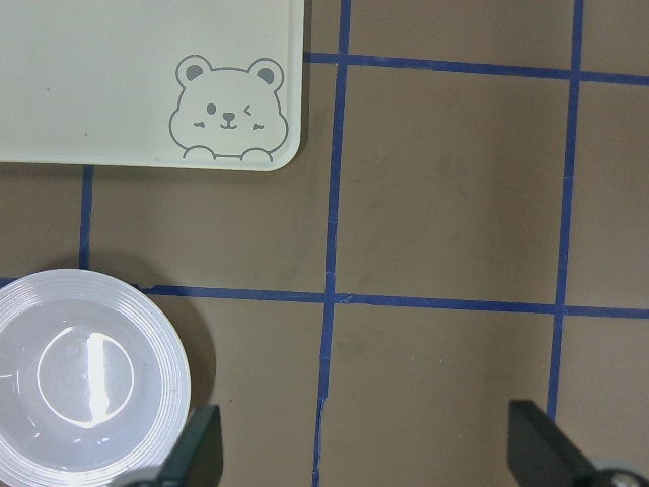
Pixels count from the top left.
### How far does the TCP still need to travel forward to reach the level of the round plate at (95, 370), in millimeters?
298 millimeters

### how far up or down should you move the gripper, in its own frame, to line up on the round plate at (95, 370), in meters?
0.103 meters down

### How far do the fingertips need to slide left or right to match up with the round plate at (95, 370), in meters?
0.243 meters to the left

